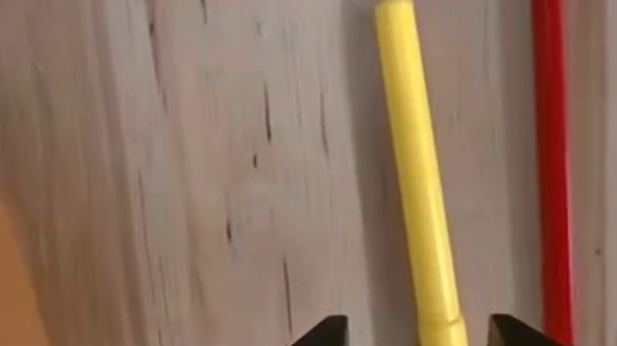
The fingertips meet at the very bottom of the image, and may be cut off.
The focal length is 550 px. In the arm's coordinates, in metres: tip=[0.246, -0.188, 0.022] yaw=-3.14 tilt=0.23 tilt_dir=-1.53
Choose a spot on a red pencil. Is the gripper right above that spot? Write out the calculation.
Red pencil: pixel (551, 140)
Going straight down, the gripper lands at: (417, 304)
Error right in the image: about 0.032 m
Error up in the image: about 0.039 m
Image right, in the arm's axes = (cos(yaw), sin(yaw)) = (cos(-3.14), sin(-3.14)) = (-1.000, -0.002)
Image up, in the arm's axes = (-sin(yaw), cos(yaw)) = (0.002, -1.000)
Move = error right * image right + error up * image up = 0.032 * (-1.000, -0.002) + 0.039 * (0.002, -1.000) = (-0.032, -0.039) m
New position = tip + move = (0.246, -0.188) + (-0.032, -0.039) = (0.214, -0.227) m
Length of the move = sqrt((-0.032)^2 + (-0.039)^2) = 0.050 m
Lined up (within 0.02 m)? 0.050 >= 0.02, so no
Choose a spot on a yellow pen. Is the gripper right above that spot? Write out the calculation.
Yellow pen: pixel (423, 278)
Going straight down, the gripper lands at: (417, 304)
Error right in the image: about 0.001 m
Error up in the image: about 0.006 m
Image right, in the arm's axes = (cos(yaw), sin(yaw)) = (cos(-3.14), sin(-3.14)) = (-1.000, -0.002)
Image up, in the arm's axes = (-sin(yaw), cos(yaw)) = (0.002, -1.000)
Move = error right * image right + error up * image up = 0.001 * (-1.000, -0.002) + 0.006 * (0.002, -1.000) = (-0.001, -0.006) m
New position = tip + move = (0.246, -0.188) + (-0.001, -0.006) = (0.245, -0.194) m
Length of the move = sqrt((-0.001)^2 + (-0.006)^2) = 0.006 m
Lined up (within 0.02 m)? 0.006 < 0.02, so yes
